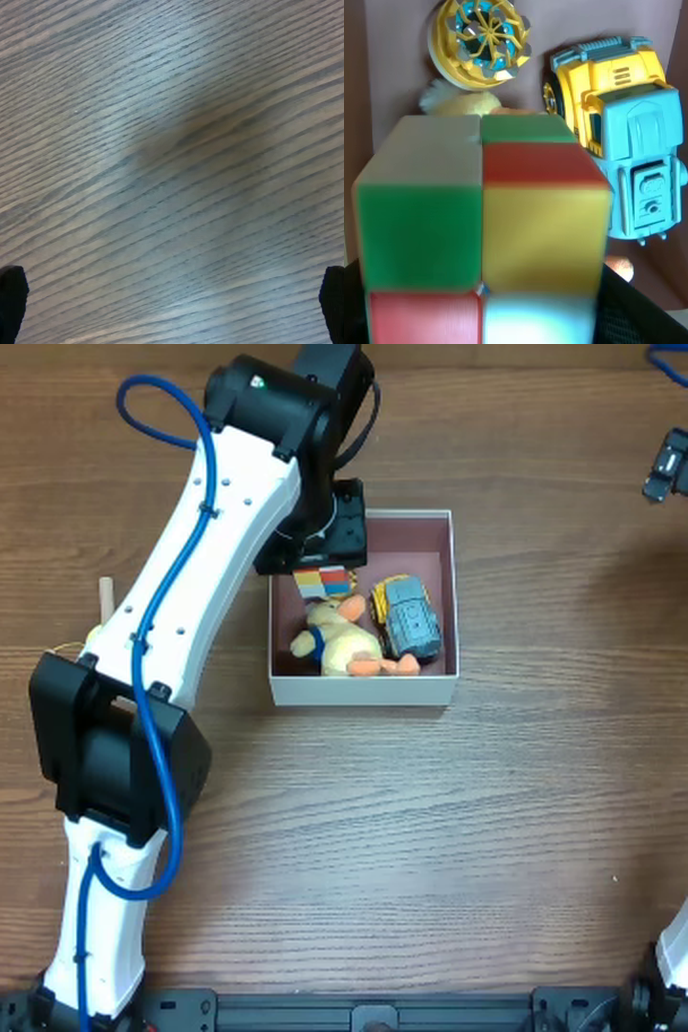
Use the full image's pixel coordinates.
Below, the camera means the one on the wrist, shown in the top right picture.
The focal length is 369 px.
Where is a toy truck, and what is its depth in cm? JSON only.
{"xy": [624, 134], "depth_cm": 17.4}
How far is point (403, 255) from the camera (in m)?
0.070
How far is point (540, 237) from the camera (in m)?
0.069
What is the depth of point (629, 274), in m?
0.199
